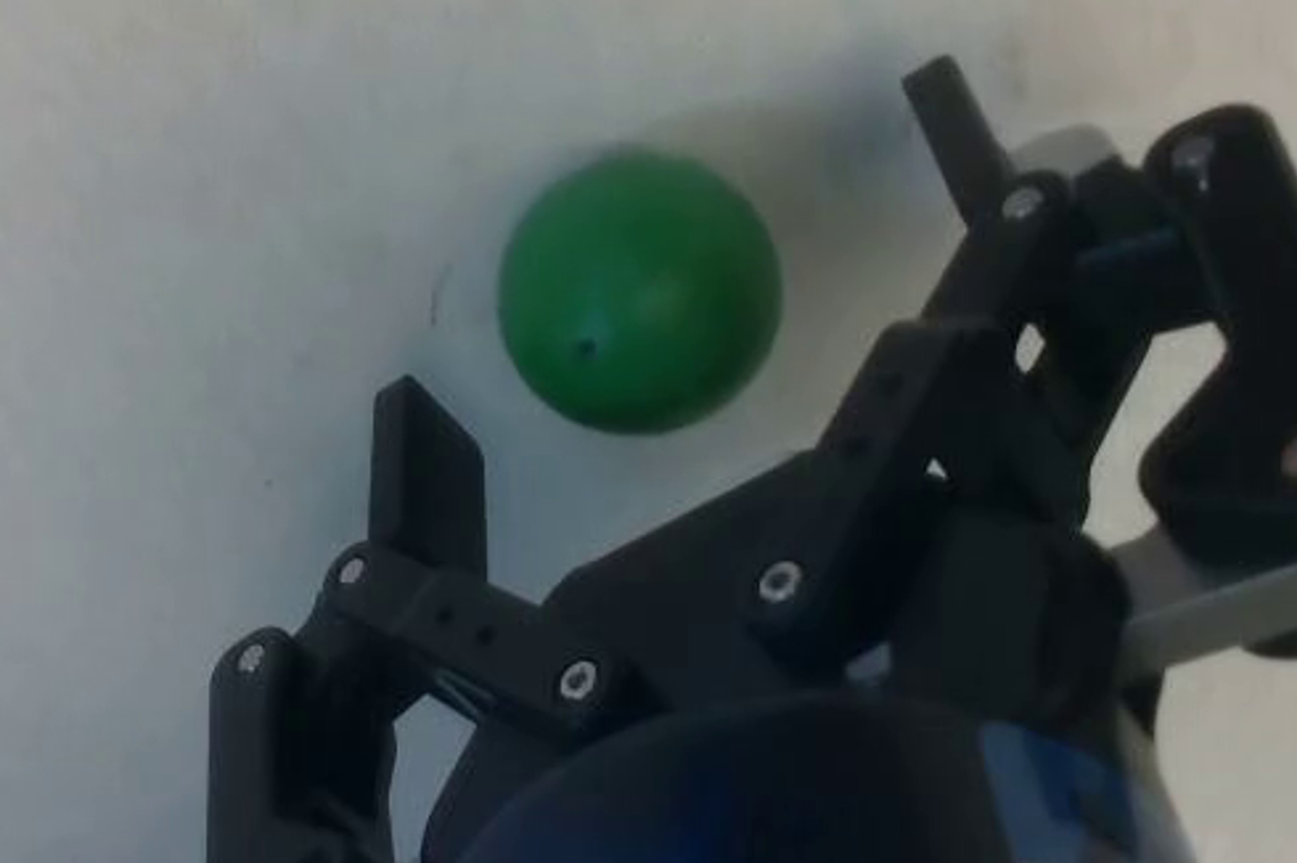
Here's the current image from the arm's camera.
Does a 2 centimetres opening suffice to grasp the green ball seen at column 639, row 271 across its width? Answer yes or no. no
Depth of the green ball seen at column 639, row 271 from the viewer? 23.3 centimetres
